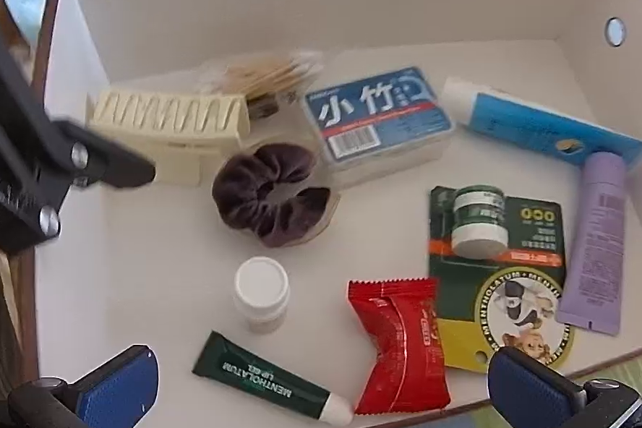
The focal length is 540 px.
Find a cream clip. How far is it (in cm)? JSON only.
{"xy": [168, 123], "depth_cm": 27.8}
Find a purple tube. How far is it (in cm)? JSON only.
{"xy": [598, 243], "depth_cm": 29.1}
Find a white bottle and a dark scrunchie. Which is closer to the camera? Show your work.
White bottle: pixel (260, 290), depth ~ 23.9 cm
Dark scrunchie: pixel (263, 186), depth ~ 27.3 cm
Comparison: 23.9 < 27.3
Answer: white bottle
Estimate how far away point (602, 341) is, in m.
0.28
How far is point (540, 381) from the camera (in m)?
0.10
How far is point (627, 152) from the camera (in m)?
0.30
